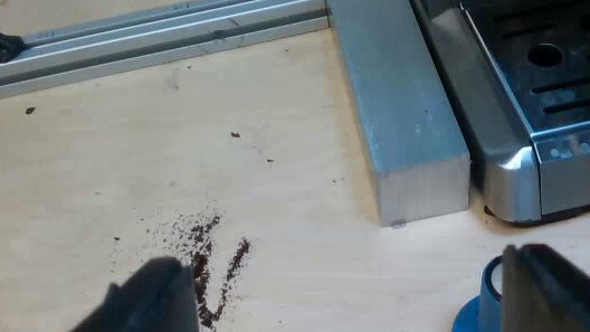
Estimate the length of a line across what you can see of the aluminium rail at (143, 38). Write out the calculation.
Physical span ≈ 4.0 cm
Opposite edges: (138, 12), (149, 65)
Span in the image = √((149 − 138)² + (65 − 12)²) = 54 px
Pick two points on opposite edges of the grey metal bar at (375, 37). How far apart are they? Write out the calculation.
Physical span ≈ 5.1 cm
Opposite edges: (339, 47), (418, 27)
Span in the image = √((418 − 339)² + (47 − 27)²) = 81 px
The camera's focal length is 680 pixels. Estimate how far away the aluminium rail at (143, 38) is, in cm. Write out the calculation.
Distance from the camera = focal length × physical span / span in the image = 680 × 4.0 / 54 = 50.4 cm
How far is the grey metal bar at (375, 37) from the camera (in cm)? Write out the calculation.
Distance from the camera = focal length × physical span / span in the image = 680 × 5.1 / 81 = 42.8 cm
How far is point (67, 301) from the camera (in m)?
0.383
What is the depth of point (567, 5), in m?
0.410
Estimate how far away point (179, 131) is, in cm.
46.2
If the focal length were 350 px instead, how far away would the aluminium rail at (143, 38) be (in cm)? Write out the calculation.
Distance from the camera = focal length × physical span / span in the image = 350 × 4.0 / 54 = 25.9 cm
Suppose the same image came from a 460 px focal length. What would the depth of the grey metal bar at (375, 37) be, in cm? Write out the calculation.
Distance from the camera = focal length × physical span / span in the image = 460 × 5.1 / 81 = 29.0 cm
